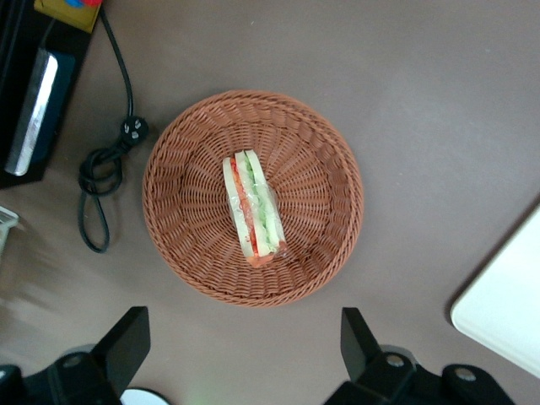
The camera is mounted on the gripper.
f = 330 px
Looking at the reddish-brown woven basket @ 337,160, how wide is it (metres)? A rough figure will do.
0.29m
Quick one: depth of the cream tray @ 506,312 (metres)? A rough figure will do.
0.49m
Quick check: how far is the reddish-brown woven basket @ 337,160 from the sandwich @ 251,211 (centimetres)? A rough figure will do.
13cm
